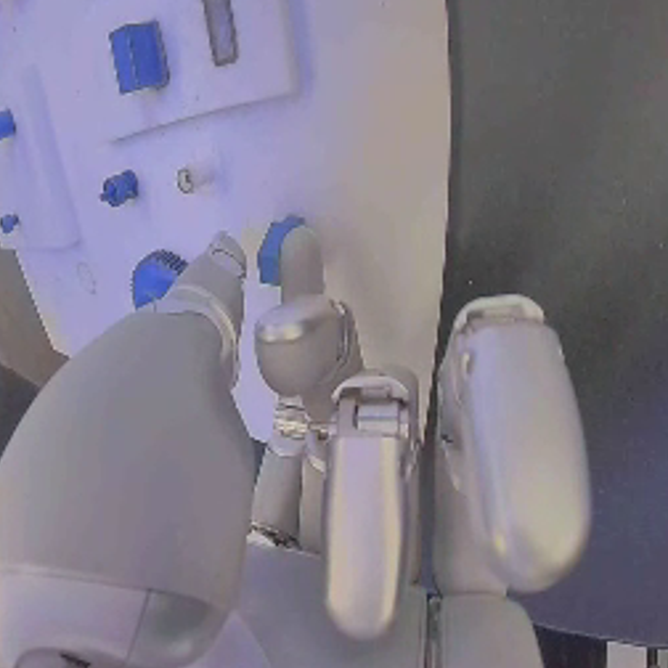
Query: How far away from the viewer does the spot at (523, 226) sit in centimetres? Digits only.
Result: 12.0
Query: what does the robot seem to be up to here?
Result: handling parts on a board
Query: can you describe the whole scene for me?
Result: a grey robotic hand with several jointed fingers reaches over a white board with blue pieces on it. there's a rectangular blue block near the top, some smaller blue parts on the left and a ridged round one near the thumb. the board sits against a dark grey surface on the right.
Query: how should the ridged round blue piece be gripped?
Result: gently, by its ridged sides
